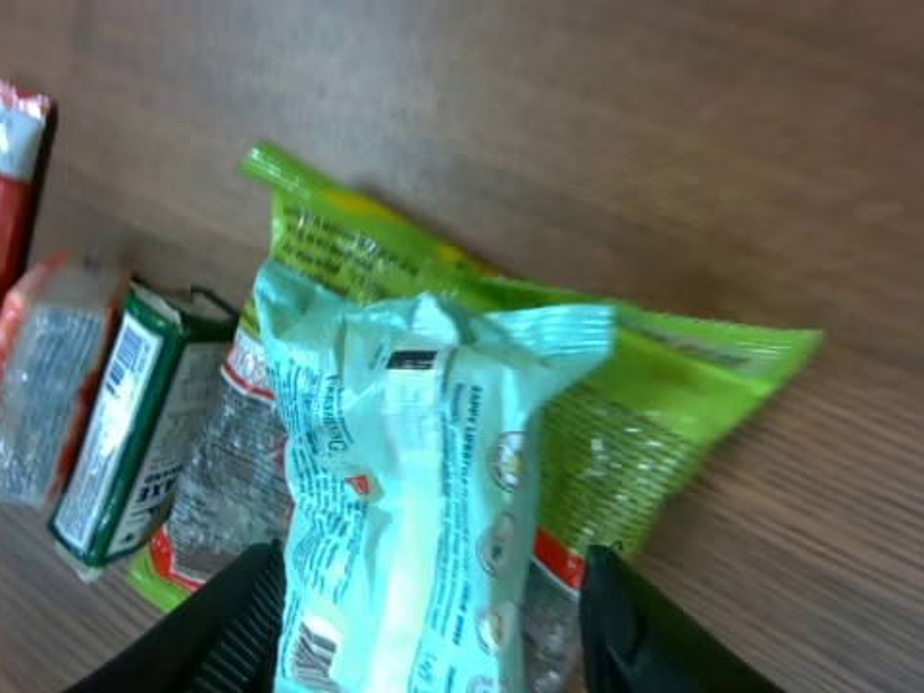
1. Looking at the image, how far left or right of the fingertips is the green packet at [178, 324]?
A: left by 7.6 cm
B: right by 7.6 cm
A: left by 7.6 cm
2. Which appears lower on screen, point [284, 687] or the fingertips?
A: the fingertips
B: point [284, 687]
B: point [284, 687]
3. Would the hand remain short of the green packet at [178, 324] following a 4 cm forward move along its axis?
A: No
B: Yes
B: Yes
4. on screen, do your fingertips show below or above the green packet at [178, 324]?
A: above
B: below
B: below
